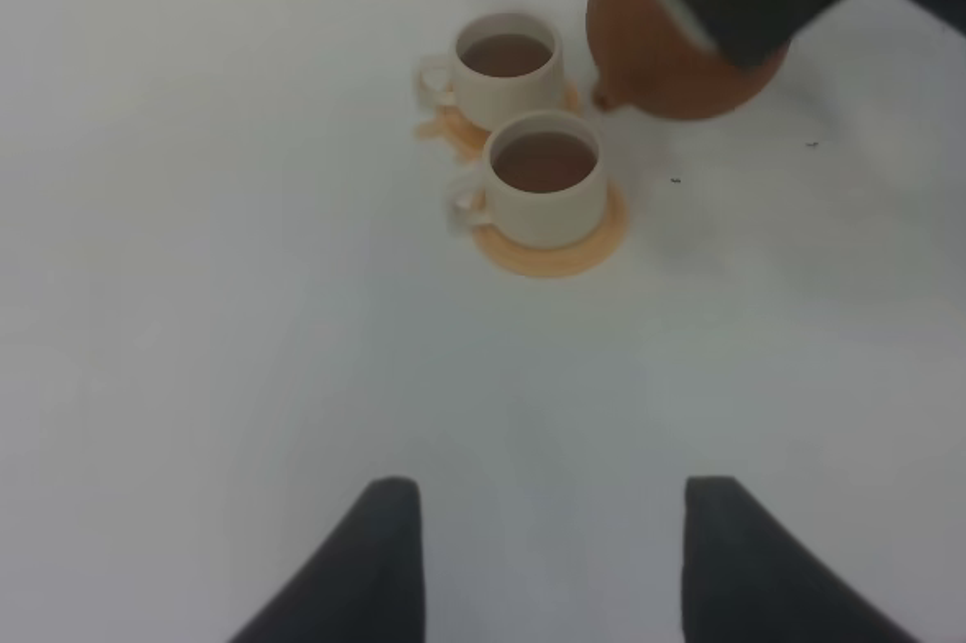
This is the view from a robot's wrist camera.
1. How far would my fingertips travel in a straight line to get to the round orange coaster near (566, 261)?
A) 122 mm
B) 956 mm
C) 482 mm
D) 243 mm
D
